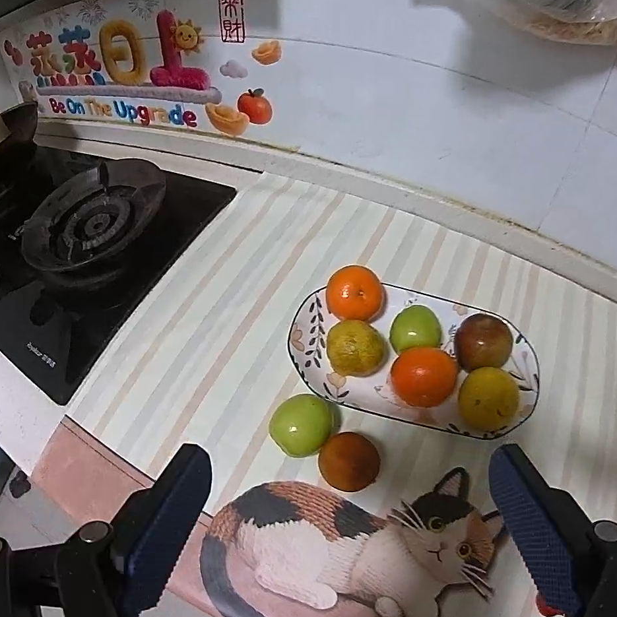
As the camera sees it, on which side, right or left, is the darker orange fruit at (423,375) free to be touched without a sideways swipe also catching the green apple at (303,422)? right
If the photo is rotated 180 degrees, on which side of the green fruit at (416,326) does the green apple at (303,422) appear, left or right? right
